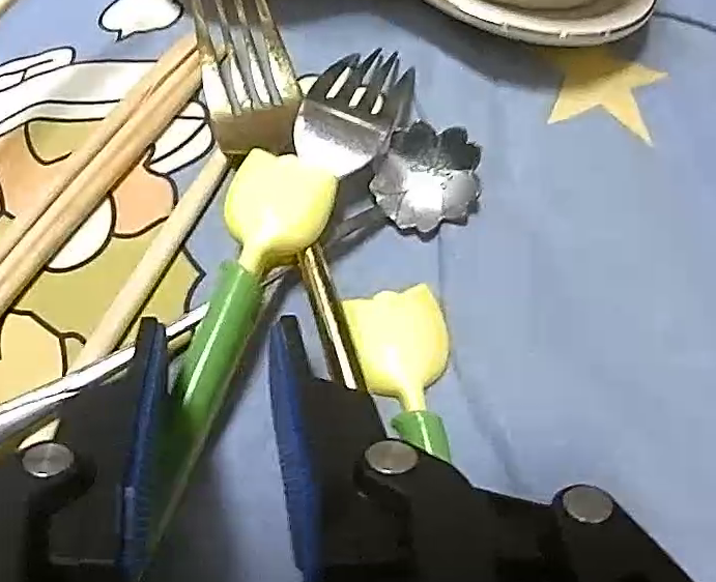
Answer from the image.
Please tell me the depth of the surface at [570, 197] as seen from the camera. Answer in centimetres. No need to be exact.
~17cm

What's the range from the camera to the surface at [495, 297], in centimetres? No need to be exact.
~15cm

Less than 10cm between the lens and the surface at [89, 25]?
no

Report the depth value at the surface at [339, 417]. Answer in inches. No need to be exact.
~4in

